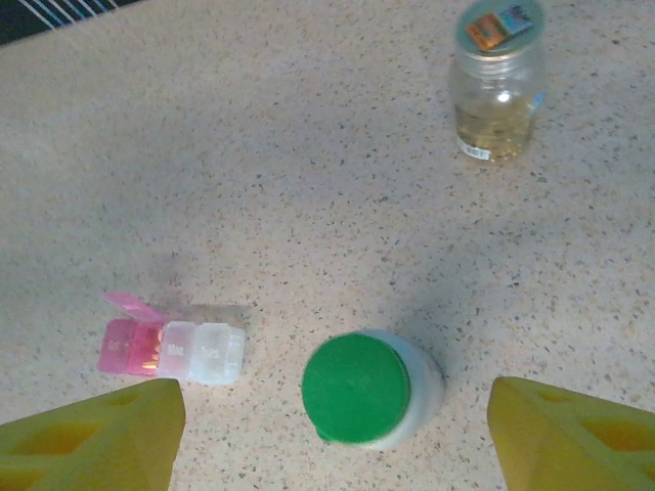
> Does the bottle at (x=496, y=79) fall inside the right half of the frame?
yes
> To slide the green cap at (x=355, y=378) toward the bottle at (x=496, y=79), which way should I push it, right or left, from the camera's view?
right
